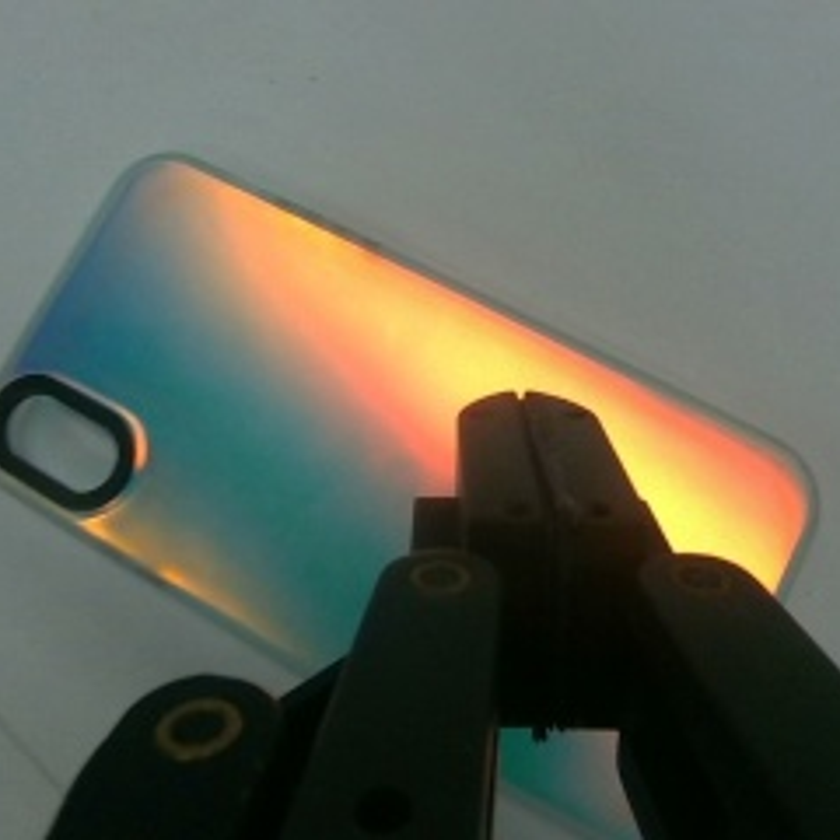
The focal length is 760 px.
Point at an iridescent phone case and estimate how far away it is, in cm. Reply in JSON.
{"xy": [274, 358], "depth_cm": 15.1}
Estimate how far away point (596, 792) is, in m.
0.13
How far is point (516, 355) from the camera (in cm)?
14.7
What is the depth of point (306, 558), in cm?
14.3
